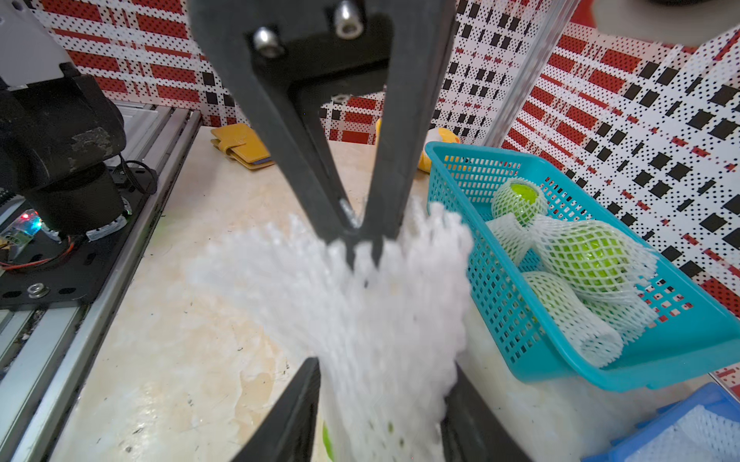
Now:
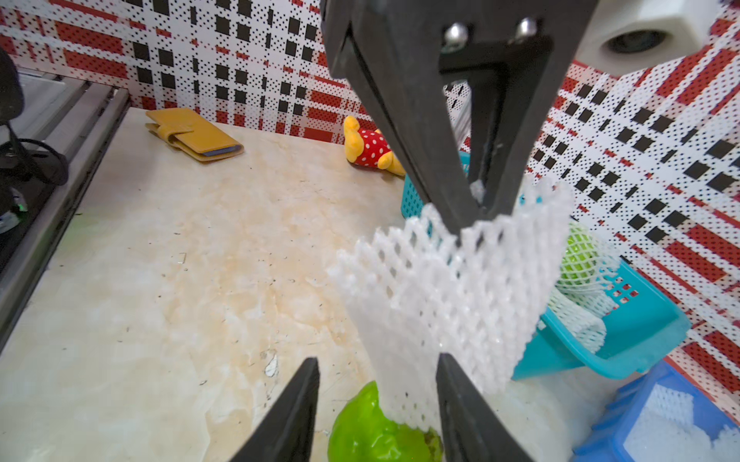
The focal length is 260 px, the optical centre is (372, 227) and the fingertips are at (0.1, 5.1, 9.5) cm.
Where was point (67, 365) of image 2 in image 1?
[153, 326]
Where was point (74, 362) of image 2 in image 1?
[157, 324]
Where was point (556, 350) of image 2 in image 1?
[556, 356]
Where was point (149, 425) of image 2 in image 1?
[202, 374]
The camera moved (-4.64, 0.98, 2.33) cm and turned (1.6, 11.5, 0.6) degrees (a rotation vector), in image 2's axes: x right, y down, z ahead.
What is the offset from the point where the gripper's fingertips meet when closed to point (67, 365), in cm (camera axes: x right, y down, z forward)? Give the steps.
Match in image 1: (153, 326)
Lens distortion: small
Corrected for the turn = (153, 326) rotated by (-1.6, -11.5, -0.6) degrees = (41, 362)
Disparity in x = 41 - 67 = -26 px
Pixels from centre = 41 - 372 = -331 px
Depth = (focal length * move right - pixels from centre * move ahead) / disparity = (260 * (-4.64) - (-331) * 2.33) / (-26) = (-1206.4 - (-771.23)) / (-26) = -435.17 / (-26) = 16.7 cm
Right of the camera: about -19.8 cm
Down from the camera: about 8.4 cm
Offset = (right, down, depth) - fingertips = (-19.8, 8.4, 16.7) - (0.1, 5.1, 9.5) = (-19.9, 3.3, 7.2) cm
Would closing now pinch that exact spot? no
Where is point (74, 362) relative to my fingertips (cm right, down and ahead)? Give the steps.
Match in image 1: (157, 324)
Lens distortion: small
Corrected for the turn = (157, 324) rotated by (-1.6, -11.5, -0.6) degrees = (47, 359)
Disparity in x = 47 - 74 = -27 px
Pixels from centre = 47 - 372 = -325 px
Depth = (focal length * move right - pixels from centre * move ahead) / disparity = (260 * (-4.64) - (-325) * 2.33) / (-27) = (-1206.4 - (-757.25)) / (-27) = -449.15 / (-27) = 16.6 cm
Right of the camera: about -19.2 cm
Down from the camera: about 8.1 cm
Offset = (right, down, depth) - fingertips = (-19.2, 8.1, 16.6) - (0.1, 5.1, 9.5) = (-19.3, 3.0, 7.1) cm
Would closing now pinch that exact spot? no
